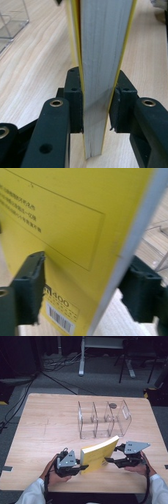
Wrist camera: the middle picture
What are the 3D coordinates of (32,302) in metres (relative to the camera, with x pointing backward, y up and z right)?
(-0.069, -0.022, -0.023)

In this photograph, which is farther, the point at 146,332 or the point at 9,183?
the point at 146,332

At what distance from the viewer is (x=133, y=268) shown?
80mm

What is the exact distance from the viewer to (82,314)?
0.331 feet

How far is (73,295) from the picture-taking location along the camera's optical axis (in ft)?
0.316

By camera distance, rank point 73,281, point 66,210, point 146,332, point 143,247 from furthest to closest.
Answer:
1. point 143,247
2. point 146,332
3. point 73,281
4. point 66,210

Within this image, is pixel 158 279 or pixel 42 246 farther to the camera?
pixel 42 246

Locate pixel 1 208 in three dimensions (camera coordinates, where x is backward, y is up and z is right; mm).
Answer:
(-130, 37, -70)

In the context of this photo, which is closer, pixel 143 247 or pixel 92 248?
pixel 92 248

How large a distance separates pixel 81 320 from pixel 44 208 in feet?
0.282

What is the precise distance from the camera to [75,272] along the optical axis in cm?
8.5

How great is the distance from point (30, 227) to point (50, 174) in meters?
0.038

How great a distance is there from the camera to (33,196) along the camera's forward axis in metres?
0.079

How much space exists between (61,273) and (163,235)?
0.938 ft

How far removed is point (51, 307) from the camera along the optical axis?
15.3cm

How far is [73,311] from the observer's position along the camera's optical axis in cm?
12.2

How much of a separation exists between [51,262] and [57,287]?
22mm

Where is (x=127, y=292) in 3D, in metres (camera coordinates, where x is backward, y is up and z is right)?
(-0.082, -0.020, 0.022)

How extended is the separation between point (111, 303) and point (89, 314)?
11.4 centimetres

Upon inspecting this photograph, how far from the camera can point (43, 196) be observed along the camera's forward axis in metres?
0.073

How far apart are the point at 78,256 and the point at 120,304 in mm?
148

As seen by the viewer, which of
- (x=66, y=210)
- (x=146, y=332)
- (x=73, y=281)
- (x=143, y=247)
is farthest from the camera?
(x=143, y=247)

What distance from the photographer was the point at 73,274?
87 mm
